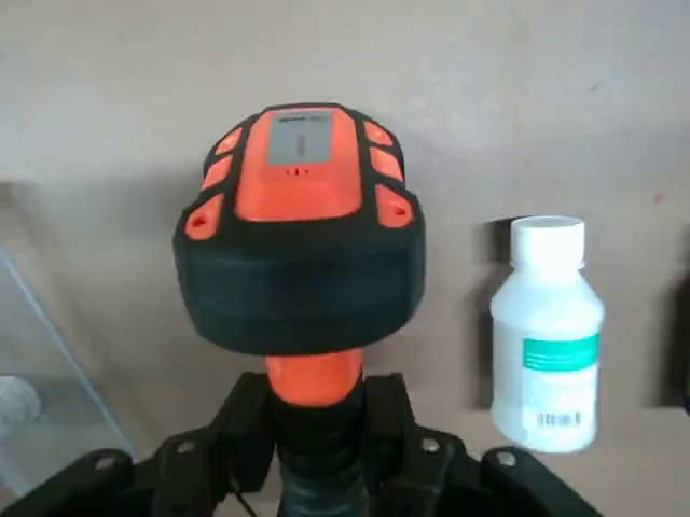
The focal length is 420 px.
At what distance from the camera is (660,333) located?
21.2 centimetres

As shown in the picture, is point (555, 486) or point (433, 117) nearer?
point (555, 486)

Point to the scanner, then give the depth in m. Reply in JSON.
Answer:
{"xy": [302, 269], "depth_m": 0.081}

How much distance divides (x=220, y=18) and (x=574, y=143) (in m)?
0.163

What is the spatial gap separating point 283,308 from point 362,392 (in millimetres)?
55

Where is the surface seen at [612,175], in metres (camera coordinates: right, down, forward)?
(0.122, -0.041, 0.191)

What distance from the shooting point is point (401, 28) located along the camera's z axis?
0.570 feet

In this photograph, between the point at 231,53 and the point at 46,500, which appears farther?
the point at 231,53

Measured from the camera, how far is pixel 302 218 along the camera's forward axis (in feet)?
0.293

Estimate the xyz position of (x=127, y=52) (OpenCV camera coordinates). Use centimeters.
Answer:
(-9.3, -8.9, 17.5)

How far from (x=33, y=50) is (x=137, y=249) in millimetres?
92

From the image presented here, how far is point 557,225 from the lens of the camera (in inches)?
6.66

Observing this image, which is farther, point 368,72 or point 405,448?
point 368,72

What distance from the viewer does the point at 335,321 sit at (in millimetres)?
85

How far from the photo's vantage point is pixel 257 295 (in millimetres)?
82

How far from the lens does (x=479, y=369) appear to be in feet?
0.712

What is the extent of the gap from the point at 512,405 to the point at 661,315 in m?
0.097

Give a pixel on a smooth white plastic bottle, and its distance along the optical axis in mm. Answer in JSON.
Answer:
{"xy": [548, 355], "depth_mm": 170}

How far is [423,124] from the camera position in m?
0.184
